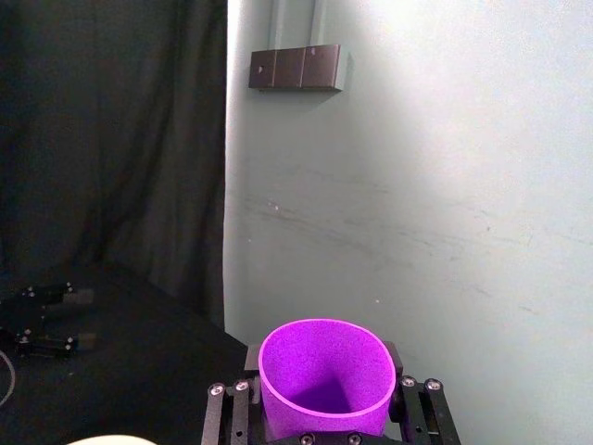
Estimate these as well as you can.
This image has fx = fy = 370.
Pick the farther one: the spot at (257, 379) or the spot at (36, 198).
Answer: spot at (36, 198)
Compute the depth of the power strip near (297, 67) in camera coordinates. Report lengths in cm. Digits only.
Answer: 82.3
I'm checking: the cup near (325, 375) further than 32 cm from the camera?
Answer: no
